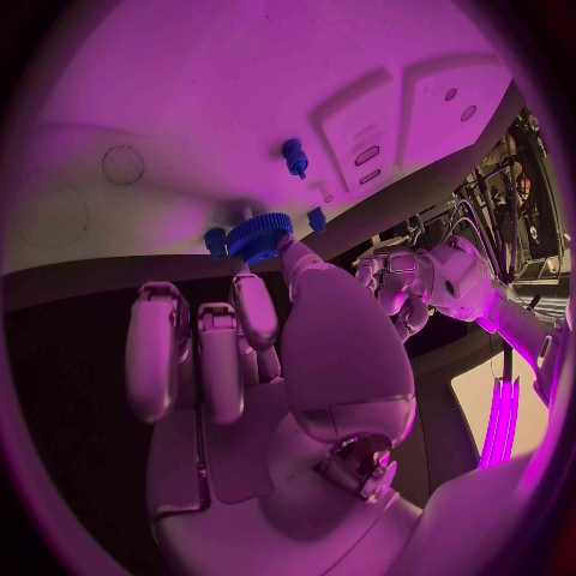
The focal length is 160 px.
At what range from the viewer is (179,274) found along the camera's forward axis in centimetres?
20.8

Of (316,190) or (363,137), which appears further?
(316,190)

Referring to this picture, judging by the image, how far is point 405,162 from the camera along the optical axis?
0.122 metres

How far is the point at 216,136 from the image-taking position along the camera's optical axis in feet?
0.214

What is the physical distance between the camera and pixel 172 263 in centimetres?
16.9

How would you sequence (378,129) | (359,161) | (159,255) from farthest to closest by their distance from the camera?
1. (159,255)
2. (359,161)
3. (378,129)

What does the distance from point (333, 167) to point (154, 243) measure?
0.167m

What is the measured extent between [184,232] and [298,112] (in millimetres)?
118

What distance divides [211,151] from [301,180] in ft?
0.263

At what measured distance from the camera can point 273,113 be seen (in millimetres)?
66

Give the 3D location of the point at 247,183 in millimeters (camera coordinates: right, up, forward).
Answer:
(-27, 63, 108)

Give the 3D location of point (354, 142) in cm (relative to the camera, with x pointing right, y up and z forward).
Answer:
(5.0, 8.3, 9.0)

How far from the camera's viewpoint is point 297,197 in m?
0.150

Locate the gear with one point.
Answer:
[258,232]

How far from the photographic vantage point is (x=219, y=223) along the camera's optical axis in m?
0.138

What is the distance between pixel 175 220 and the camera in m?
0.105

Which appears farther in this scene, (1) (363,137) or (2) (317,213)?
(2) (317,213)

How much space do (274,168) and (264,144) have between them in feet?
0.073
